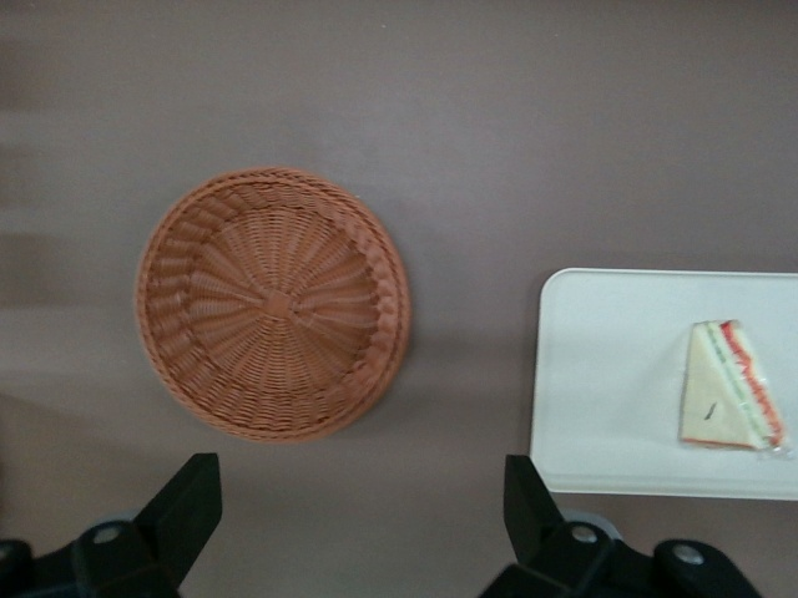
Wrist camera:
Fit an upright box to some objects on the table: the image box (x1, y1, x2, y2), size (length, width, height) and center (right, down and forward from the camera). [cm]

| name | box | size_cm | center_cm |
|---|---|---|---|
| brown wicker basket | [136, 168, 410, 442] | [28.2, 27.8, 6.1] | [-13.1, 0.9, 52.9] |

